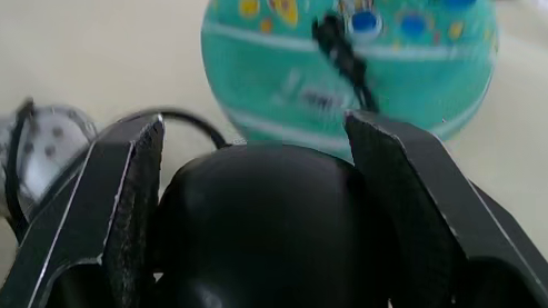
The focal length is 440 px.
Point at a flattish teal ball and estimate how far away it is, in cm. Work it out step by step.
Location: (412, 3)
Edge pixels: (209, 5), (494, 60)
Size in the image = sqrt((494 - 209)**2 + (60 - 5)**2) = 290 px
Actual size ~ 17.0 cm
Distance = focal length * actual size / size in the image = 440 * 17.0 / 290 = 25.8 cm
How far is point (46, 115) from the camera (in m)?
0.250
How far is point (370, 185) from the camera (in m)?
0.084
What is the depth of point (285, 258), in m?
0.068
